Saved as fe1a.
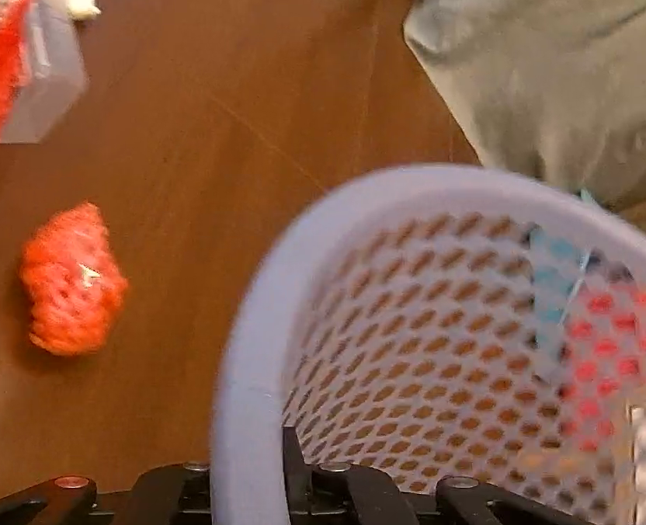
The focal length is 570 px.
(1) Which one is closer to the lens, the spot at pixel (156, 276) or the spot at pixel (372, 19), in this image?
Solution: The spot at pixel (156, 276)
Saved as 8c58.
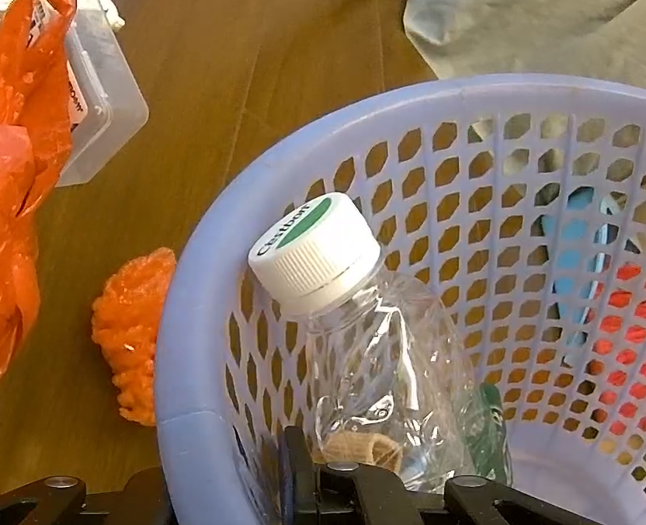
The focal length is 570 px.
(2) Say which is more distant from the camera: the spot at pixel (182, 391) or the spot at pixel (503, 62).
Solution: The spot at pixel (503, 62)
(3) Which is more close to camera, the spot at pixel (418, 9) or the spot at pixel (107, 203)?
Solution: The spot at pixel (107, 203)
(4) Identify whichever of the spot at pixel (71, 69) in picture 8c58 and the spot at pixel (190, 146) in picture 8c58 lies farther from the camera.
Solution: The spot at pixel (190, 146) in picture 8c58
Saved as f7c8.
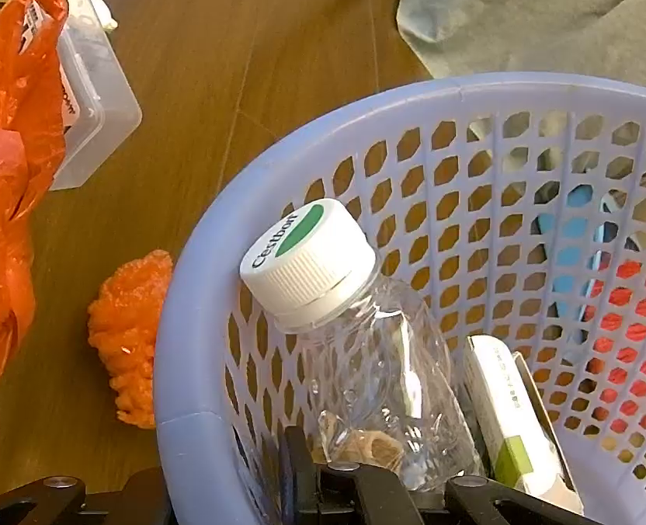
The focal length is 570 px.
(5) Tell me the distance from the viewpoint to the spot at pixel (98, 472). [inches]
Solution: 8.9 in
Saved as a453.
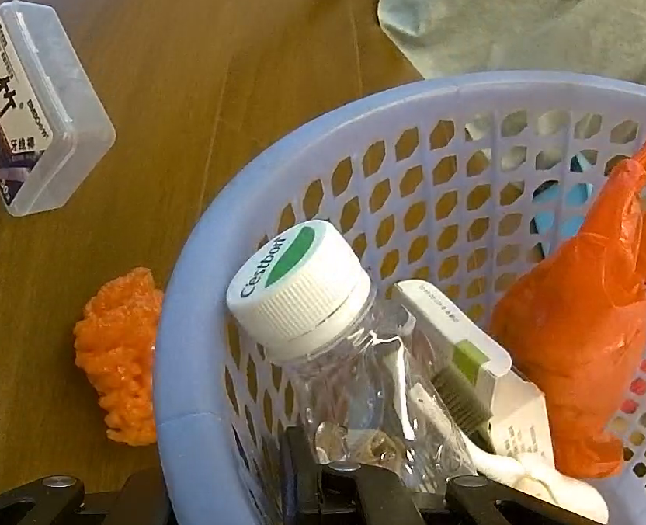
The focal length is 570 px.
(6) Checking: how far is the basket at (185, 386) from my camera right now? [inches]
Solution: 3.8 in
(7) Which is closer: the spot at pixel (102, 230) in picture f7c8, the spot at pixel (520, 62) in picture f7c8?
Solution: The spot at pixel (102, 230) in picture f7c8
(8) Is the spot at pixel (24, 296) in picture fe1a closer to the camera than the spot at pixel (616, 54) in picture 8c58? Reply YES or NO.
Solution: YES
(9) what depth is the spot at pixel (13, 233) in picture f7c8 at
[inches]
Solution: 7.2 in
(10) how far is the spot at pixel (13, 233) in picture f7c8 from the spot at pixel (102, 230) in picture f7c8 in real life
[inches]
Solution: 3.8 in
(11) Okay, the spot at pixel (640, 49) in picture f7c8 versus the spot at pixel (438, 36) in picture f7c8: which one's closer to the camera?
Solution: The spot at pixel (640, 49) in picture f7c8
